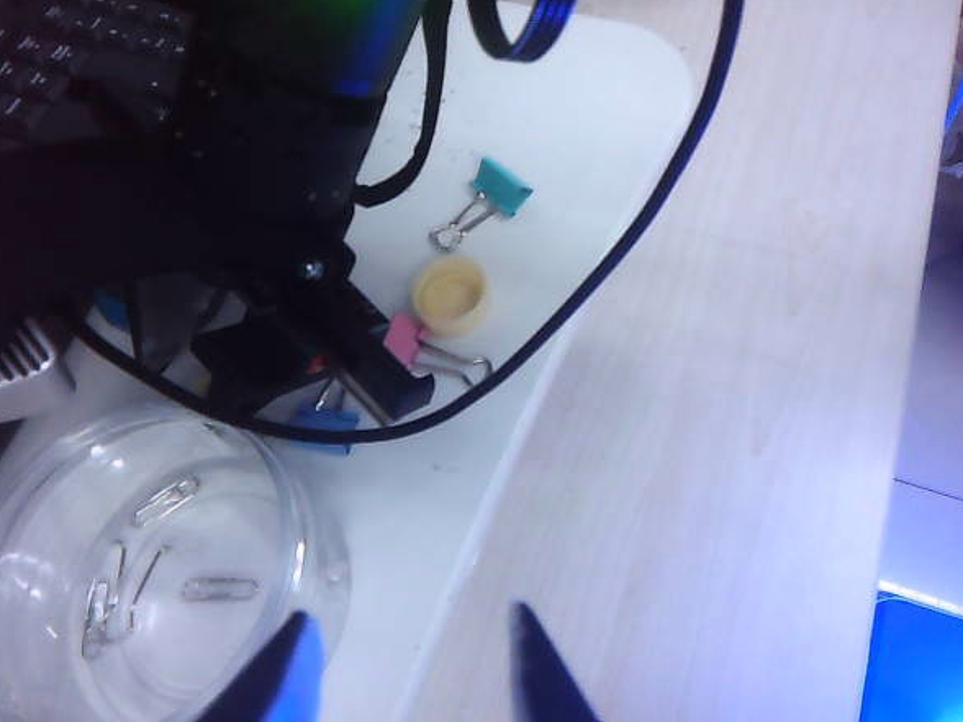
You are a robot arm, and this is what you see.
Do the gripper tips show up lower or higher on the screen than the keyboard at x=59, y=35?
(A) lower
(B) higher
(A)
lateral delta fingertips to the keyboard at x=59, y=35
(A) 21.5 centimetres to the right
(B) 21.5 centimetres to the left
(B)
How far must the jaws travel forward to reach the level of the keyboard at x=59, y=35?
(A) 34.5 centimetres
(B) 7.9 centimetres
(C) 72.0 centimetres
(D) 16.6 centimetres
(A)
